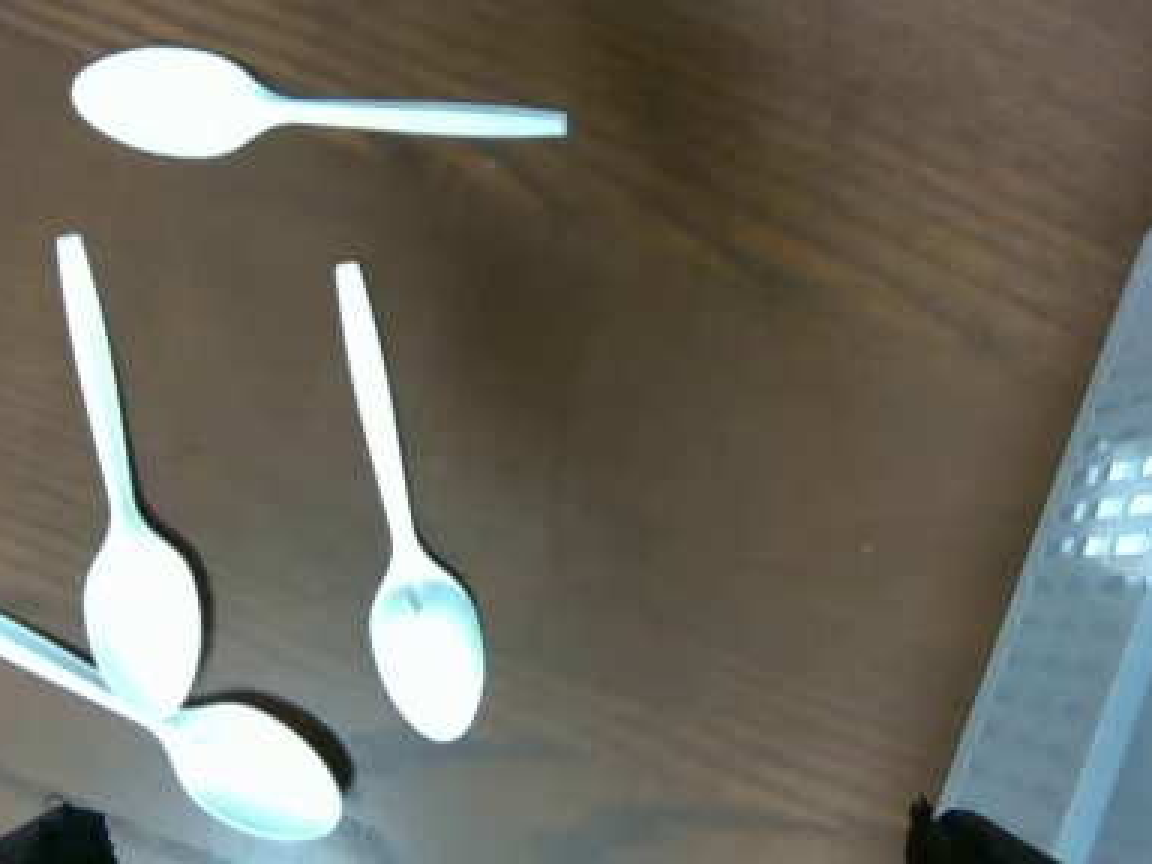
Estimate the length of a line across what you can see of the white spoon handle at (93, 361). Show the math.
True size ~ 10.1 cm
Edge pixels: (68, 234), (125, 517)
Size in pixels = sqrt((125 - 68)**2 + (517 - 234)**2) = 289 px
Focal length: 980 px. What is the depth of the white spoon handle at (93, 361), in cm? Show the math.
Depth = focal length * true size / size in pixels = 980 * 10.1 / 289 = 34.2 cm
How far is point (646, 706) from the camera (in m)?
0.344
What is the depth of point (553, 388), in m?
0.348
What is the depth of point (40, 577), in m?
0.332
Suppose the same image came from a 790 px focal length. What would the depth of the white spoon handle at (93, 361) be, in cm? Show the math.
Depth = focal length * true size / size in pixels = 790 * 10.1 / 289 = 27.6 cm
